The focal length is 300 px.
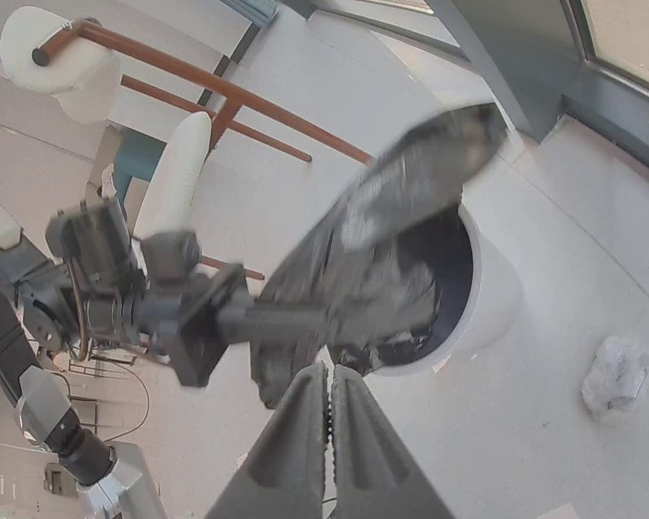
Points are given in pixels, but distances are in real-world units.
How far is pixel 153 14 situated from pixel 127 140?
1076 millimetres

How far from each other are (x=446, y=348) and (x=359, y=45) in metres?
1.034

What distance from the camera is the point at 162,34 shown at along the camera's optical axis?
181.9cm

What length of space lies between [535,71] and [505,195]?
8.44 inches

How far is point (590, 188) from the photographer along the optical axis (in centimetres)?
35.6

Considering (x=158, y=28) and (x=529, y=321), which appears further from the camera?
(x=158, y=28)

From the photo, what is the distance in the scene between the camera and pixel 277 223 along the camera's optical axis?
3.388 feet

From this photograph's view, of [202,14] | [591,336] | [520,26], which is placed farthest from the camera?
[202,14]

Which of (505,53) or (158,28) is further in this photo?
(158,28)

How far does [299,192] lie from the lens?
97.0 cm

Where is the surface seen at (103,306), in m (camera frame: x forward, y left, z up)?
(0.210, 0.173, -0.041)

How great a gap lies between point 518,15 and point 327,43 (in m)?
1.071

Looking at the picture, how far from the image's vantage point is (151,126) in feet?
7.045

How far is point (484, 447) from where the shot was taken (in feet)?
1.360

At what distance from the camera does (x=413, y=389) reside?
0.536 metres

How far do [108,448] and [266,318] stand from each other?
0.530 m

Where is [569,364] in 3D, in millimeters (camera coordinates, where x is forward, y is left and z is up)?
(349, -341, -159)

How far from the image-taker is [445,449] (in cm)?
46.1

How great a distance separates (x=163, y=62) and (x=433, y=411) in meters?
0.735

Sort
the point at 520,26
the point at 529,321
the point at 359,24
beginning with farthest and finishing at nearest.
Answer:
the point at 359,24
the point at 529,321
the point at 520,26

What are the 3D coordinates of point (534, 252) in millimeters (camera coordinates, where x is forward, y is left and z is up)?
(417, -327, 3)

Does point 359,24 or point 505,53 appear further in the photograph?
point 359,24

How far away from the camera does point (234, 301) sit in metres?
0.212
